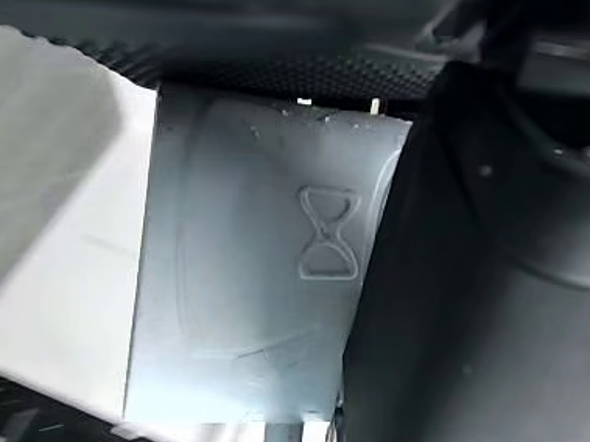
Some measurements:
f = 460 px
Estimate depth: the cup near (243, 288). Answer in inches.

3.3 inches

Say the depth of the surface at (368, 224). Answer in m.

0.085 meters

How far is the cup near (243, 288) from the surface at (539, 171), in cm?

5.5 centimeters

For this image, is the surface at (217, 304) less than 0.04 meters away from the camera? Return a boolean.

false

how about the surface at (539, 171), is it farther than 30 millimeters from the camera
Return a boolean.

true

